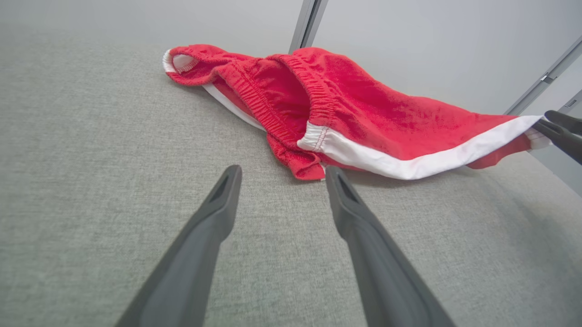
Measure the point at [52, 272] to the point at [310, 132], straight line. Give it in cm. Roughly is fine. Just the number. 16
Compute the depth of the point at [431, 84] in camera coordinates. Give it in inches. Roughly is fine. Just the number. 33
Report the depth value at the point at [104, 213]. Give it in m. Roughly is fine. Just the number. 0.12
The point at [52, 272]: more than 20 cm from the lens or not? no
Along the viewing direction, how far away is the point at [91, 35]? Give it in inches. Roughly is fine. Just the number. 11
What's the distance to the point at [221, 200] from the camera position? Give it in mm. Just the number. 82
